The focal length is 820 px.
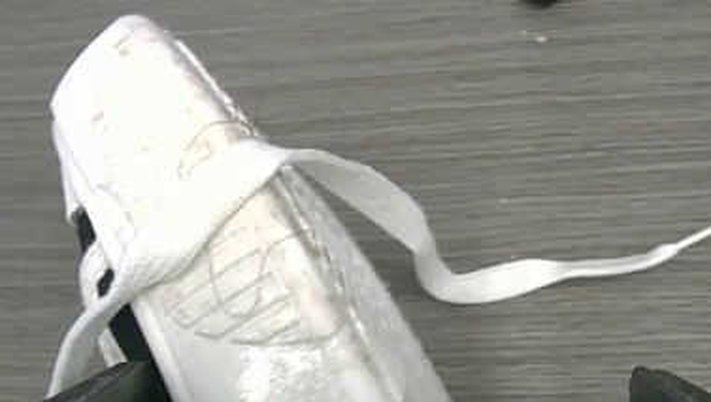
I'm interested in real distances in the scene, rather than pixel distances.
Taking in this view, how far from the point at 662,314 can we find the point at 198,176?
13.9cm

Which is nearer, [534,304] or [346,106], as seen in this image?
[534,304]

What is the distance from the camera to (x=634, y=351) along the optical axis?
21.4cm

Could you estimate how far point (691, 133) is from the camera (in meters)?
0.250

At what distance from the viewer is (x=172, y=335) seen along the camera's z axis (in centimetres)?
13.4

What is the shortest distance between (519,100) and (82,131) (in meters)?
0.153

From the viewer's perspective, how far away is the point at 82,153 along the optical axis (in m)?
0.156

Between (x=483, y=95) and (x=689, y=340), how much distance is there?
0.104 meters

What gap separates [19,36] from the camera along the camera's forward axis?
1.063ft

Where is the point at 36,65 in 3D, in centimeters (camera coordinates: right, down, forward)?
(-11.7, -4.9, 31.4)

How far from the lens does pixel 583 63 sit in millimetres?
272

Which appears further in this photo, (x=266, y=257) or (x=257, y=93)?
(x=257, y=93)

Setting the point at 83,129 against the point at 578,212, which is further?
the point at 578,212

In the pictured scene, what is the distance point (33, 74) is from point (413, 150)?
0.483 ft

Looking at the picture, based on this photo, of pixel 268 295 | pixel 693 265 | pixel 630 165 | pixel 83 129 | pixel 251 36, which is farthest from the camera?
pixel 251 36

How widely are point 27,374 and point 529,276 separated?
0.150 metres

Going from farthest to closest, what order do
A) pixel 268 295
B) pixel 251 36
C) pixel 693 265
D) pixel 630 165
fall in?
1. pixel 251 36
2. pixel 630 165
3. pixel 693 265
4. pixel 268 295

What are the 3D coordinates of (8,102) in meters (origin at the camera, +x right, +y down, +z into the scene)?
(-0.124, -0.034, 0.305)

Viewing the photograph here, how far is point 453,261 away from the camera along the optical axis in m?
0.239

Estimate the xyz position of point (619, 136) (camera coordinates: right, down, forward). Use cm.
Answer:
(8.3, -2.0, 25.3)

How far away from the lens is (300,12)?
12.10 inches

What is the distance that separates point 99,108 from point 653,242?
155 mm

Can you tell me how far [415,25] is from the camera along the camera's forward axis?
294 mm
